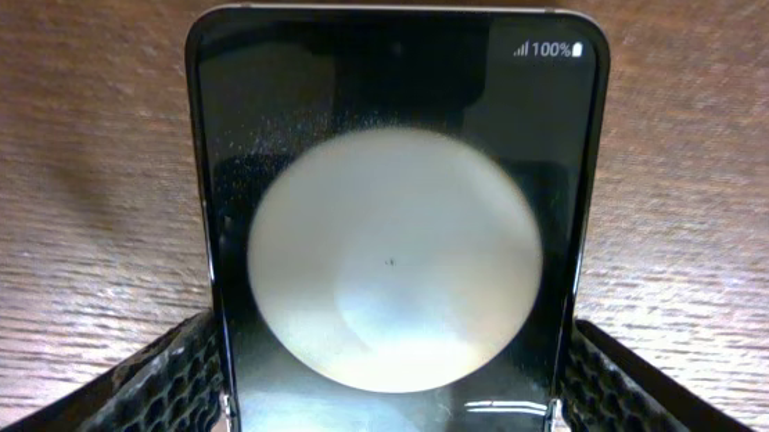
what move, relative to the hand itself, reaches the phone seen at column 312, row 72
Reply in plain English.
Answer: Move the gripper 13 mm left, 56 mm up and 2 mm forward.
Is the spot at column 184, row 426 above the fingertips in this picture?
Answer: No.
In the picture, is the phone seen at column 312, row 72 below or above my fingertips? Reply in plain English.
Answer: The phone seen at column 312, row 72 appears above the fingertips in the picture.
